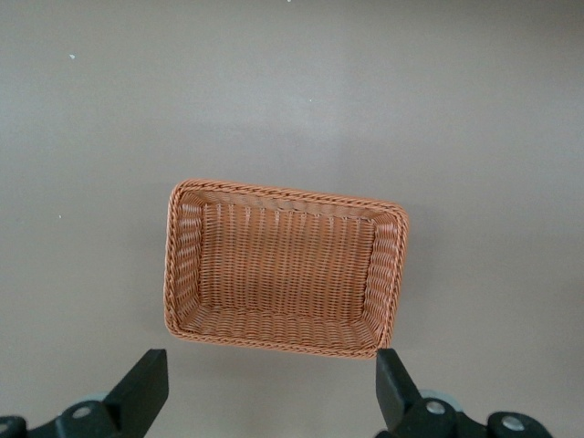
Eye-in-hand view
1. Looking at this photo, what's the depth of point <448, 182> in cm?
55.8 centimetres
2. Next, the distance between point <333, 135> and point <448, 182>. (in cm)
19.7 centimetres
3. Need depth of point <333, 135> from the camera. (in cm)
54.6 centimetres
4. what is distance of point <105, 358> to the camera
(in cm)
60.3 centimetres
